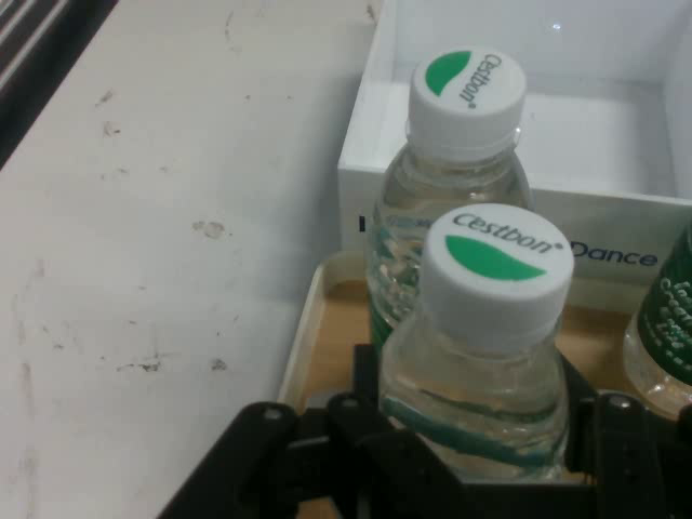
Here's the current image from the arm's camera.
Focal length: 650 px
Estimate how far from the lens point column 28, row 498 is. Use centimeters. Roughly is fine. Tell me briefly.
Approximately 30 centimetres.
Give a pixel on a black linkage, and its distance along the optical axis in centimeters. It may not be in the frame, in which case answer null.
column 324, row 453, 13 centimetres
